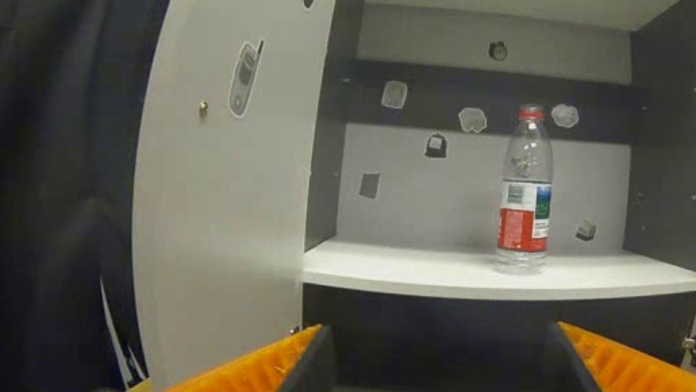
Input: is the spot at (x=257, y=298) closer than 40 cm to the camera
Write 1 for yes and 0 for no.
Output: 1
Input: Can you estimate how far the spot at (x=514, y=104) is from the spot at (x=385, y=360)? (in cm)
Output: 50.6
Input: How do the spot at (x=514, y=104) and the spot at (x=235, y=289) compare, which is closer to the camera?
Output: spot at (x=235, y=289)
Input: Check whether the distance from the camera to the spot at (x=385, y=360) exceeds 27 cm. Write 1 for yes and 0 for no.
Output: 1
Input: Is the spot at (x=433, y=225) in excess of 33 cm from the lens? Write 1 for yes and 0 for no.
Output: 1
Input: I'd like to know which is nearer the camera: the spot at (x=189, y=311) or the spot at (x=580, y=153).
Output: spot at (x=189, y=311)
